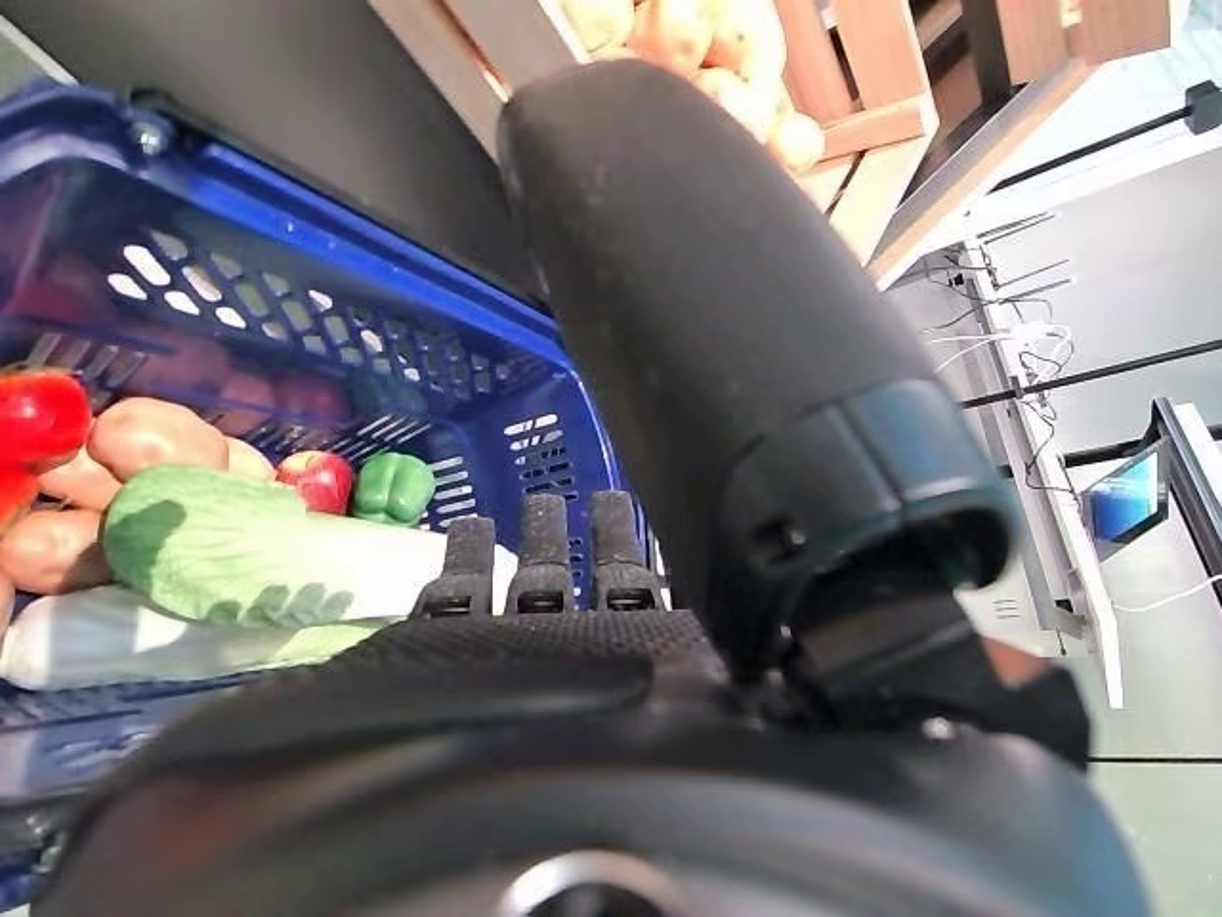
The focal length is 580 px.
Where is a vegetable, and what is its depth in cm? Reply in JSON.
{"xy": [396, 482], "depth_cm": 54.1}
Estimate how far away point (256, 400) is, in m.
0.461
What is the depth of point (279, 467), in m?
0.523
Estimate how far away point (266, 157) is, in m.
0.299
